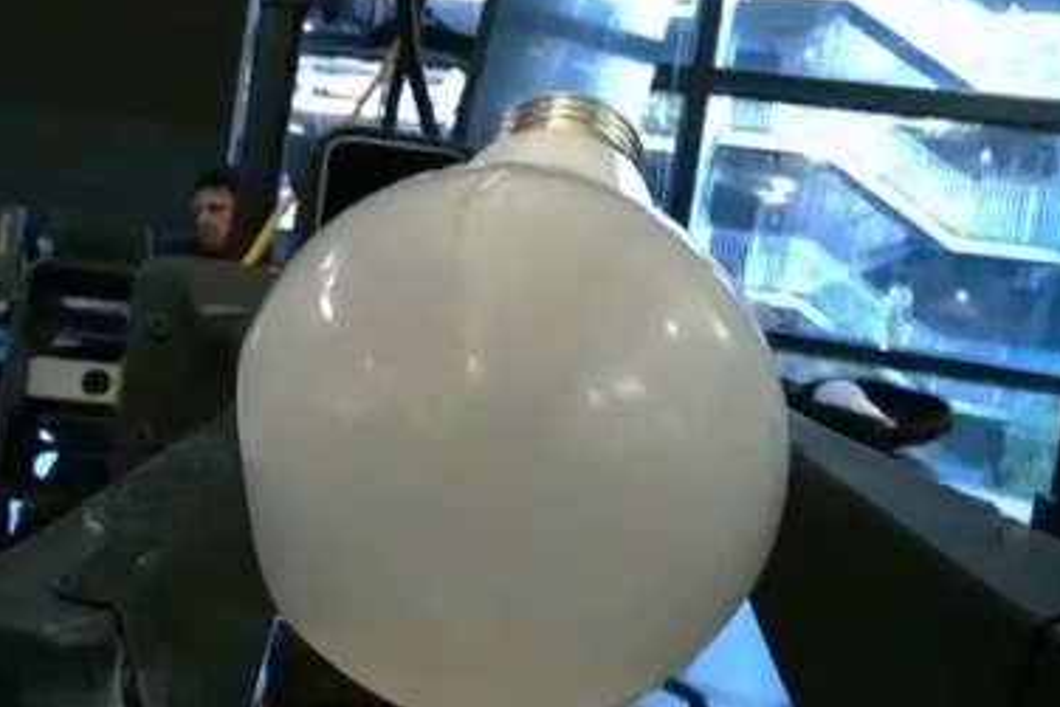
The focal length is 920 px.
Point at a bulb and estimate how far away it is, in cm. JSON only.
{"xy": [514, 407], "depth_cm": 8.0}
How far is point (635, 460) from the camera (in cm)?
8.0
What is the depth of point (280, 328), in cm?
8.9
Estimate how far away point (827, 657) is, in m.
0.083
